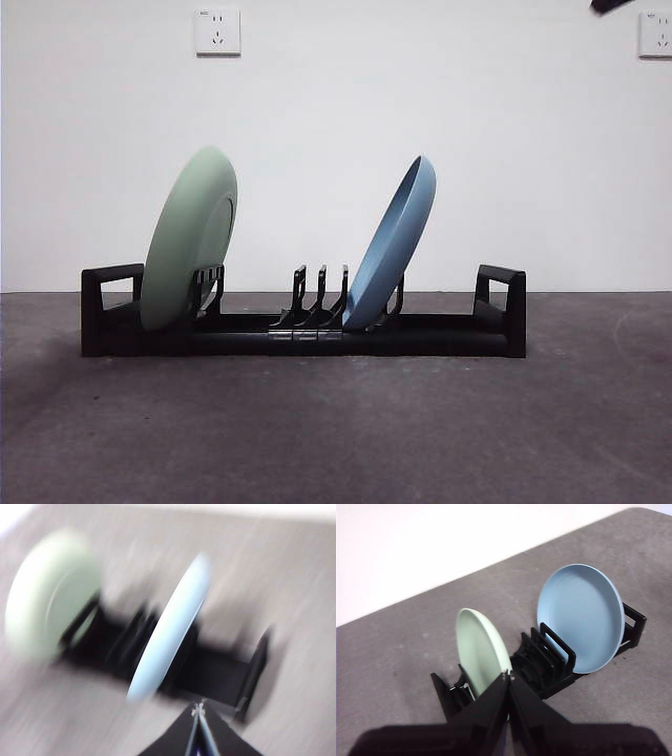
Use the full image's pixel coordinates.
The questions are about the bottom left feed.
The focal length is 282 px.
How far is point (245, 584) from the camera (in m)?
0.559
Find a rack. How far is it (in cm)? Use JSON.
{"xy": [219, 674], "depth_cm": 44.7}
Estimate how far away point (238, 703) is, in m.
0.340
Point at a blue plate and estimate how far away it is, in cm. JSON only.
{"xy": [169, 630], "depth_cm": 29.3}
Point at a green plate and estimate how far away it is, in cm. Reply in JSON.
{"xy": [50, 592], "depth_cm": 39.0}
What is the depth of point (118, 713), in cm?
44.2
